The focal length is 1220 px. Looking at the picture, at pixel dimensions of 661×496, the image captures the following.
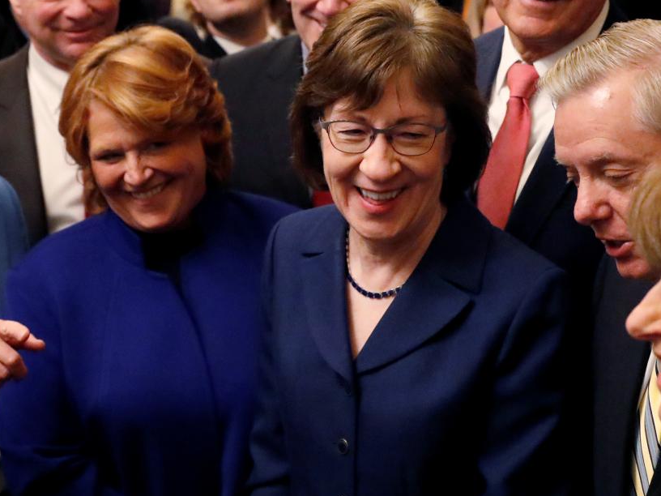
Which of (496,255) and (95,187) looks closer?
(496,255)

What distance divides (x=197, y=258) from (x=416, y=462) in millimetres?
747

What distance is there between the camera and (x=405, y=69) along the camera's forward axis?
7.24ft

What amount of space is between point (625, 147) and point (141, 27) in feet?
3.89

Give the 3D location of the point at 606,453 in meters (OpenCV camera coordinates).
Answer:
(0.46, 0.34, 2.07)

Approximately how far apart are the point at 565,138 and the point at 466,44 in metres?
0.31

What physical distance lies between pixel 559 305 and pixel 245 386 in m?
0.72

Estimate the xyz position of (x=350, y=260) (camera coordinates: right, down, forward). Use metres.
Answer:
(0.04, 0.02, 2.36)

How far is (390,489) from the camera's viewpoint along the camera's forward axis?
2157 millimetres

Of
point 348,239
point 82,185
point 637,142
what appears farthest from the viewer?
point 82,185

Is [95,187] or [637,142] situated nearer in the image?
[637,142]

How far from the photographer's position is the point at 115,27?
11.4 ft

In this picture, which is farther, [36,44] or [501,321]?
[36,44]

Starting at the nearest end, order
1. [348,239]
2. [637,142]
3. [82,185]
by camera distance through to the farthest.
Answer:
[637,142]
[348,239]
[82,185]

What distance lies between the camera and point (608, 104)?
6.65 ft

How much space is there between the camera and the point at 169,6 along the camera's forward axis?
705 cm

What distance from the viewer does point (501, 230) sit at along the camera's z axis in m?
2.28

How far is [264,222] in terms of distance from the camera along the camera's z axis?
272 cm

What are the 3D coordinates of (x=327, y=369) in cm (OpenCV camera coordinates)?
(-1, 22, 224)

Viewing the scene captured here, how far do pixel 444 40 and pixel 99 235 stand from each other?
34.7 inches

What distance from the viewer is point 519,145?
2561mm

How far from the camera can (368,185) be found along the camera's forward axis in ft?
7.21

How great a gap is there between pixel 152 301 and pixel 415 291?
0.63 metres
